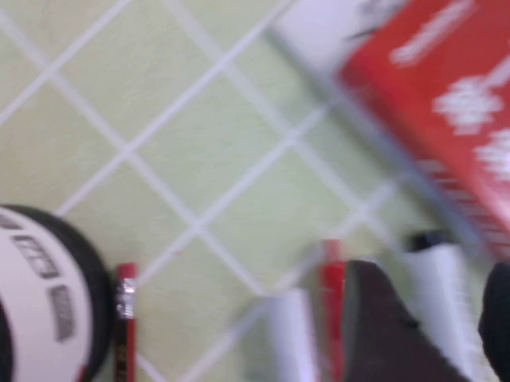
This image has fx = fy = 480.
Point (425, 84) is 0.7 inches above the table.
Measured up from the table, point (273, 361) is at 0.0 inches.
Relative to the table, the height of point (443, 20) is 0.7 inches.
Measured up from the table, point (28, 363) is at 2.6 inches.
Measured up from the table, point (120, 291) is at 0.0 inches.
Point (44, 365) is 2.3 inches above the table.
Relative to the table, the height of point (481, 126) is 0.7 inches.
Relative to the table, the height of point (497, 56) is 0.7 inches.
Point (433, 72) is 0.7 inches above the table.
